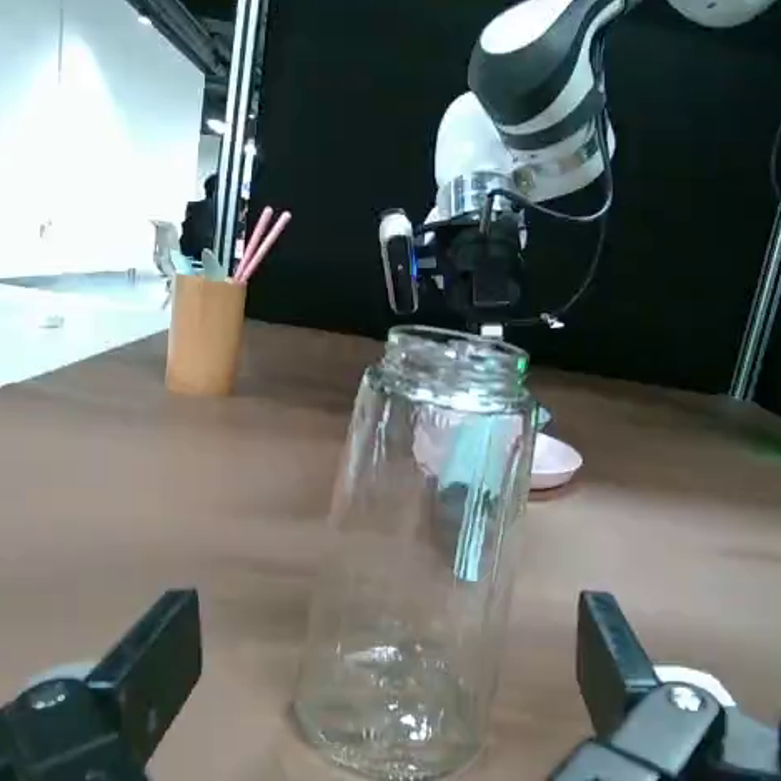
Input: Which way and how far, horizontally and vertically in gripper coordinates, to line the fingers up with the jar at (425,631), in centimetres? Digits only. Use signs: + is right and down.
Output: 0.6, 5.7
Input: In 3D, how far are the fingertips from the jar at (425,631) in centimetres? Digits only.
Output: 10.9
